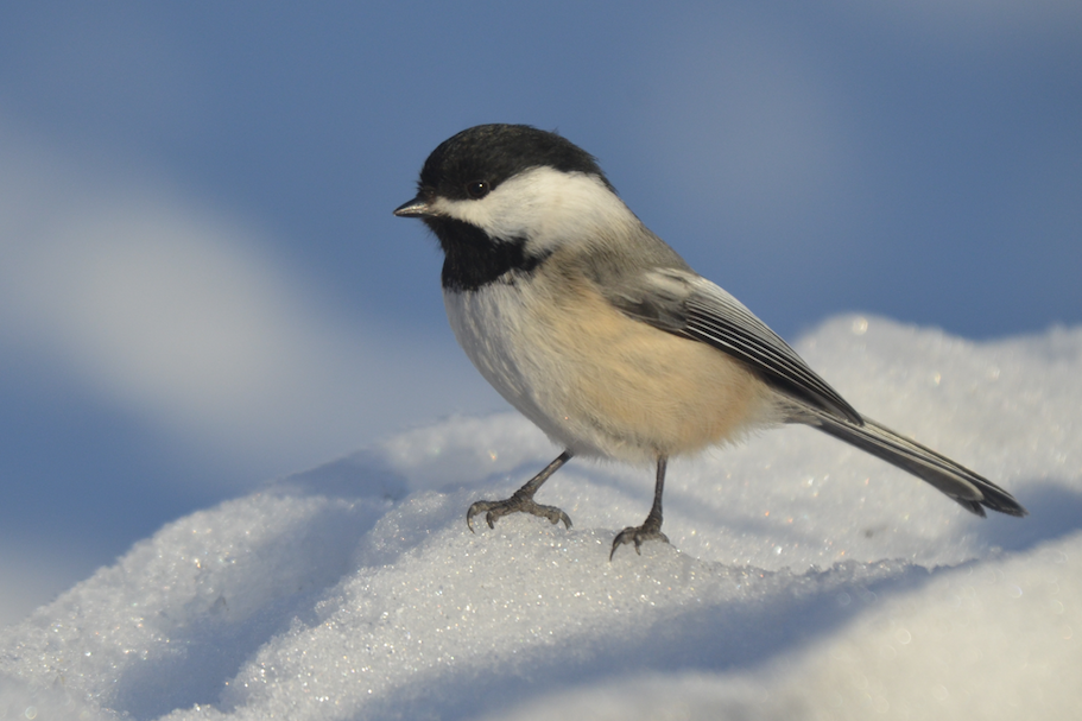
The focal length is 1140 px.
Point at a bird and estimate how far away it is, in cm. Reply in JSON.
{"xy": [615, 329], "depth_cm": 19.6}
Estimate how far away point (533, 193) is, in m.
0.204
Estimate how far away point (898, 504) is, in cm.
26.7
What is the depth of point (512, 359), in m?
0.197
